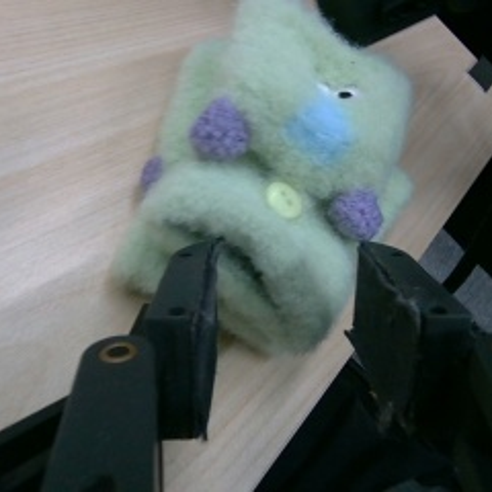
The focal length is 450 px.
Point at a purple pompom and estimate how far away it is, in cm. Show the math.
Pixel: (220, 128)
Endpoints: (200, 155), (240, 114)
Apparent span = √((240 - 200)² + (155 - 114)²) = 57 px
Actual span ≈ 1.6 cm
Distance = focal length · actual span / apparent span = 450 · 1.6 / 57 = 12.6 cm
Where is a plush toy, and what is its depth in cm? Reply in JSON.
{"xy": [271, 175], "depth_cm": 12.5}
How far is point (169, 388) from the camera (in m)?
0.071
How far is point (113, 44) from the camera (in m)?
0.171
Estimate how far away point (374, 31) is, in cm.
15.8
